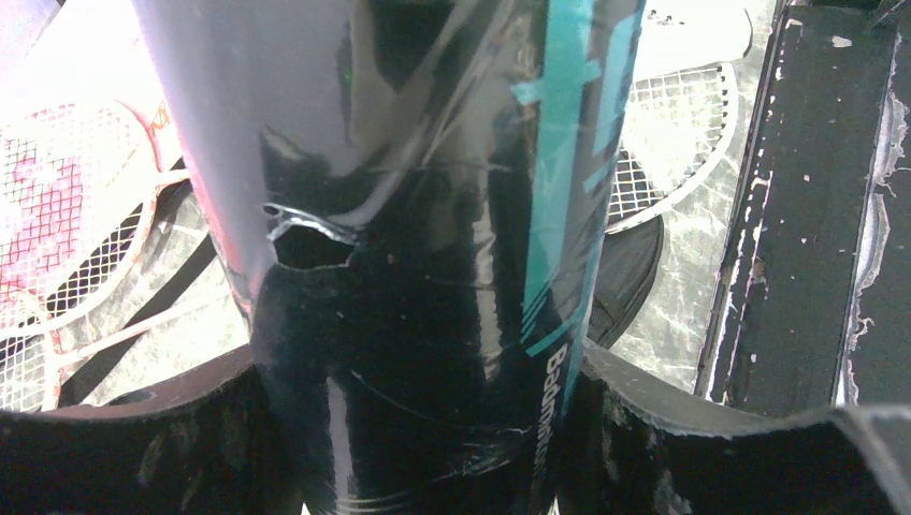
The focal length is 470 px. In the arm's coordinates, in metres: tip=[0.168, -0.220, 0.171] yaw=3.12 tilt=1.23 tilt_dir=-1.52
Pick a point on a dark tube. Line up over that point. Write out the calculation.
Dark tube: pixel (400, 123)
Going straight down, the gripper lands at: (435, 314)
Gap right in the picture: about 0.022 m (measured in the arm's xy plane; from this camera angle, the point appears left of the landing spot)
Gap up in the picture: about -0.001 m
Picture right, in the arm's axes = (cos(yaw), sin(yaw)) = (cos(3.12), sin(3.12)) = (-1.000, 0.022)
Picture up, in the arm's axes = (-sin(yaw), cos(yaw)) = (-0.022, -1.000)
Move = gap right * picture right + gap up * picture up = 0.022 * (-1.000, 0.022) + (-0.001) * (-0.022, -1.000) = (-0.022, 0.001) m
Target = tip + move = (0.168, -0.220) + (-0.022, 0.001) = (0.146, -0.219) m
Distance to move = sqrt((-0.022)^2 + 0.001^2) = 0.022 m
Lined up before the move (within 0.02 m)? 0.022 >= 0.02, so no
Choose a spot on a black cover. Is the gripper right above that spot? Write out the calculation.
Black cover: pixel (631, 254)
Going straight down, the gripper lands at: (435, 314)
Gap right in the picture: about 0.087 m
Gap up in the picture: about 0.066 m
Picture right, in the arm's axes = (cos(yaw), sin(yaw)) = (cos(3.12), sin(3.12)) = (-1.000, 0.022)
Picture up, in the arm's axes = (-sin(yaw), cos(yaw)) = (-0.022, -1.000)
Move = gap right * picture right + gap up * picture up = 0.087 * (-1.000, 0.022) + 0.066 * (-0.022, -1.000) = (-0.088, -0.064) m
Target = tip + move = (0.168, -0.220) + (-0.088, -0.064) = (0.080, -0.284) m
Distance to move = sqrt((-0.088)^2 + (-0.064)^2) = 0.109 m
Lined up (within 0.02 m)? 0.109 >= 0.02, so no
